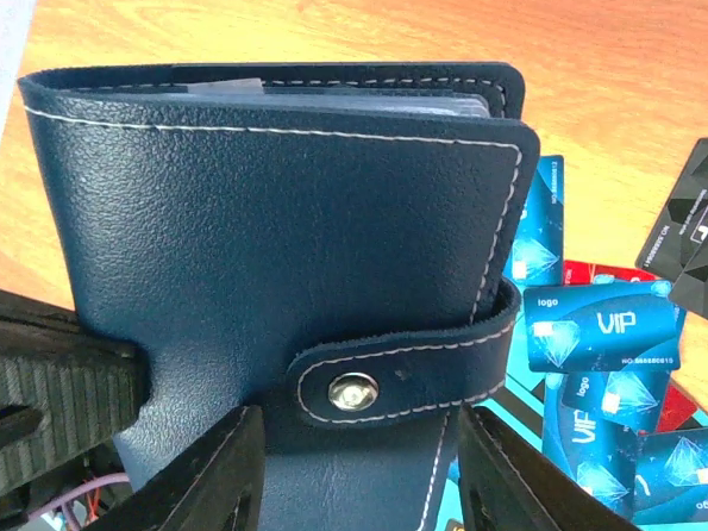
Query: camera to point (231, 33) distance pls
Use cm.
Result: ~39 cm
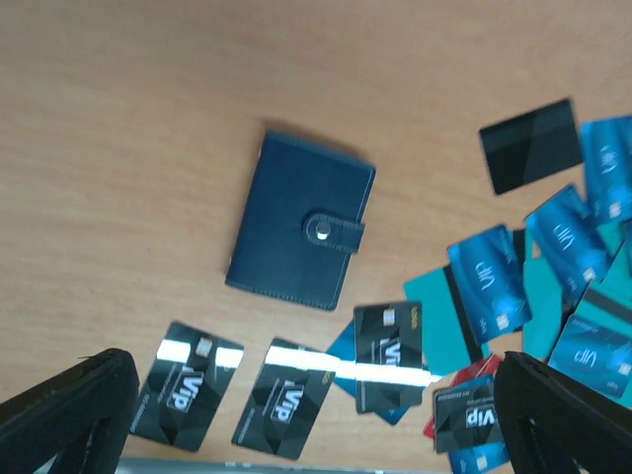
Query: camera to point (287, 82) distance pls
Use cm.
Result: ~26 cm
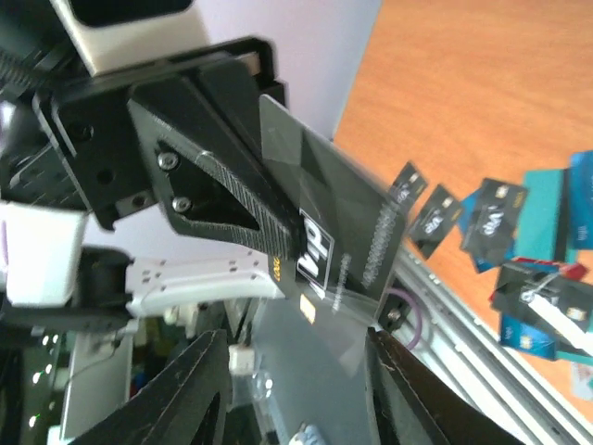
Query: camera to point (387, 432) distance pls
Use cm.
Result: ~8 cm
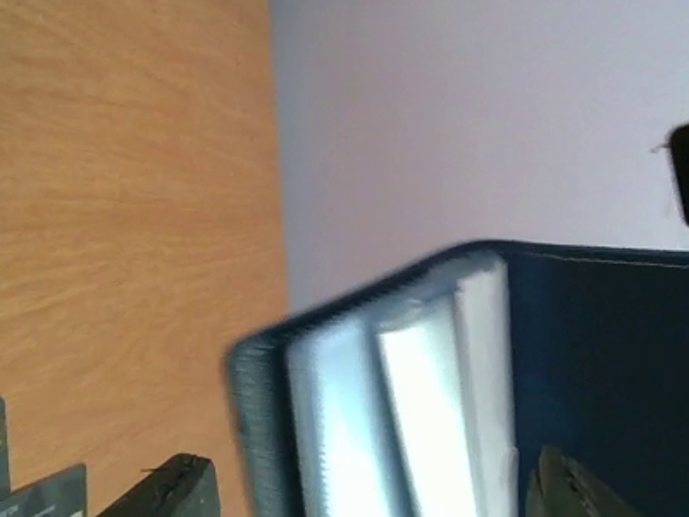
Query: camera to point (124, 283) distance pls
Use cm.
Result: ~40 cm
